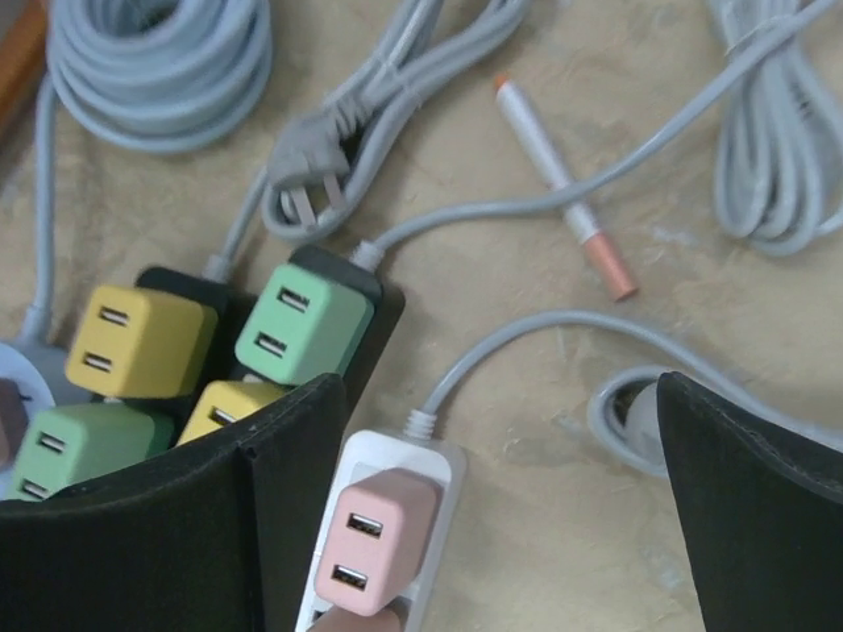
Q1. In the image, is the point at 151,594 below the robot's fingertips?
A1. Yes.

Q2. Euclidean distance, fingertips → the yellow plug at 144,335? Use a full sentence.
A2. The yellow plug at 144,335 sits 0.149 m from the gripper's fingertips.

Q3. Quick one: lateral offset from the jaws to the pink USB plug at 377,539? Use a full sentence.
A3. The lateral shift required before the jaws line up with the pink USB plug at 377,539 is 0.041 m to the left.

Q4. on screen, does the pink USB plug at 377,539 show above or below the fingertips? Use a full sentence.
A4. The pink USB plug at 377,539 appears below the fingertips in the 2D image.

